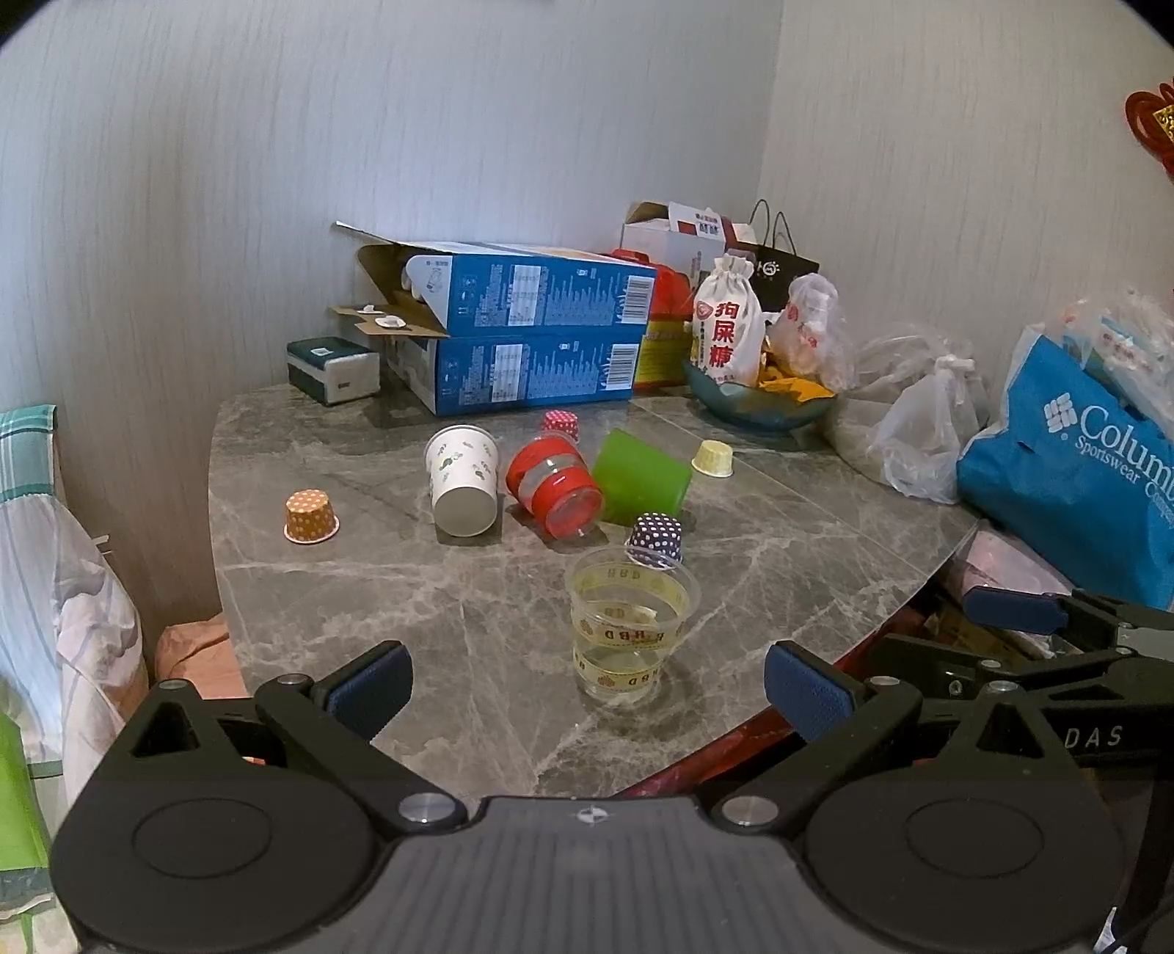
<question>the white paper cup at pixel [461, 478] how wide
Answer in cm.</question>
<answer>5.8 cm</answer>
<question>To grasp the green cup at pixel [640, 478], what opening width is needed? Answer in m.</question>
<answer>0.085 m</answer>
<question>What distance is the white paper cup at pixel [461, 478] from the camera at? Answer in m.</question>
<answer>0.429 m</answer>
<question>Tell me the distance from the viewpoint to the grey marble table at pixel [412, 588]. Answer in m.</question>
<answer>0.389 m</answer>
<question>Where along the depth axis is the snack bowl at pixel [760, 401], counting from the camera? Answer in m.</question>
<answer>0.714 m</answer>
